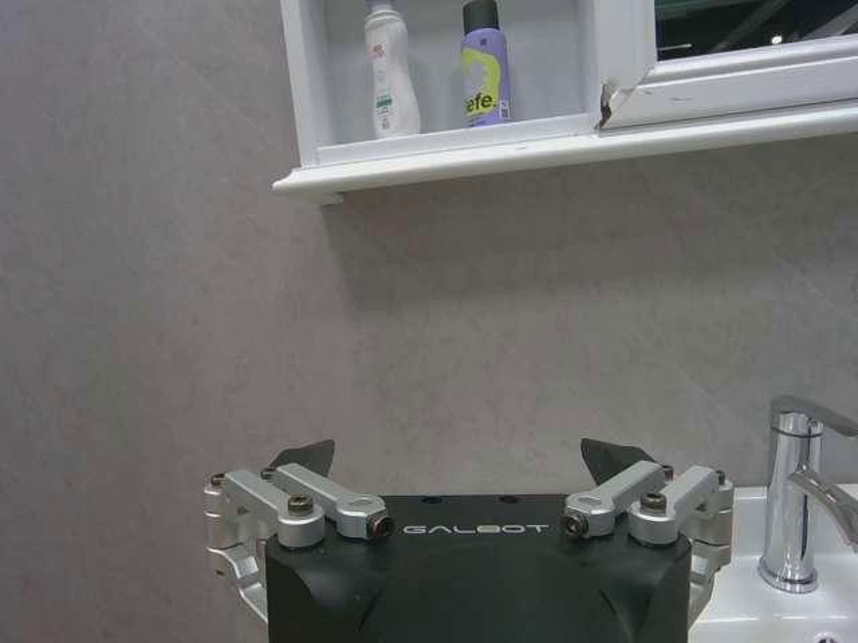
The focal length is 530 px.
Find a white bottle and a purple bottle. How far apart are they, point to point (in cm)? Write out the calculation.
White bottle: pixel (394, 99), depth: about 50.2 cm
Purple bottle: pixel (484, 46), depth: about 48.9 cm
Difference in the image plane: about 9.6 cm
Depth difference = 50.2 - 48.9 = 1.3 cm
Distance = sqrt(difference in the image plane^2 + depth difference^2) = sqrt(9.6^2 + 1.3^2) = 9.7 cm
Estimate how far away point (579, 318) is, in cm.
58.6
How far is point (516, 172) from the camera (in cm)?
56.9
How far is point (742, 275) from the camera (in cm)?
55.9
